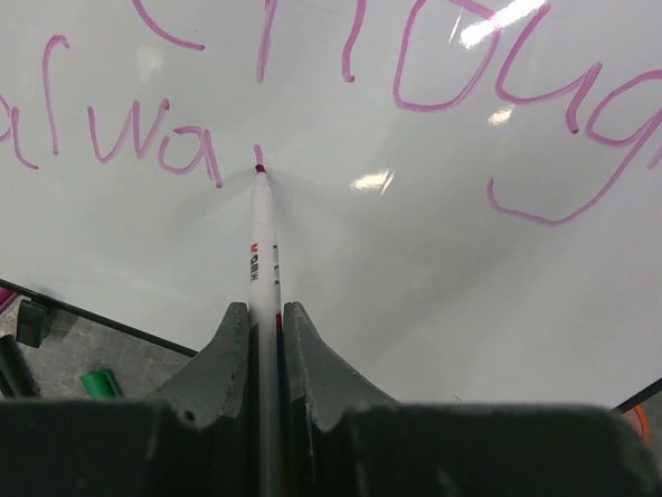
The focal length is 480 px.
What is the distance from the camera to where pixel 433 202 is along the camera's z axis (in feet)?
0.636

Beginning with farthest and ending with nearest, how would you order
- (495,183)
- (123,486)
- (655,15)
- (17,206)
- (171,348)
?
(171,348) > (17,206) > (495,183) > (655,15) > (123,486)

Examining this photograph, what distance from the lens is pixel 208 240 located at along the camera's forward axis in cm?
21.2

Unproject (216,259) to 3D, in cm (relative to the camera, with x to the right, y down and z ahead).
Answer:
(-5.3, 0.5, 21.9)

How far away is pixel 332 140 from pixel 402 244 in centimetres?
5.5

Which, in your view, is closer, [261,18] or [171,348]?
[261,18]

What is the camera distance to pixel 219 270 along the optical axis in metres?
0.222

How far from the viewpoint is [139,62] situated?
16.6 centimetres

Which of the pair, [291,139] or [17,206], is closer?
[291,139]

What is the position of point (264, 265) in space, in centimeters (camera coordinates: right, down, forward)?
(-2.1, 0.5, 14.9)

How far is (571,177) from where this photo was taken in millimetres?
185

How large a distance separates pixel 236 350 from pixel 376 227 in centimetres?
11.3

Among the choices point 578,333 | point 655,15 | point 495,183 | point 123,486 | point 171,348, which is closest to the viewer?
point 123,486

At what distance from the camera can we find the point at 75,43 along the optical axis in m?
0.163

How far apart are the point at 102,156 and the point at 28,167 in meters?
0.037

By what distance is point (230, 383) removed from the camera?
0.274 feet

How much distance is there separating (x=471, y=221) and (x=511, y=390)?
0.360ft

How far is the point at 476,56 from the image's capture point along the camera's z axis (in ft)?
0.529

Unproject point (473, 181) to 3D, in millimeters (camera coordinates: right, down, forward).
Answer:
(52, -25, 188)

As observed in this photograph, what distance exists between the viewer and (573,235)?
0.200 m

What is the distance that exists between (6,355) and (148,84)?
0.184 m

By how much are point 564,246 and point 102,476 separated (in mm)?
204
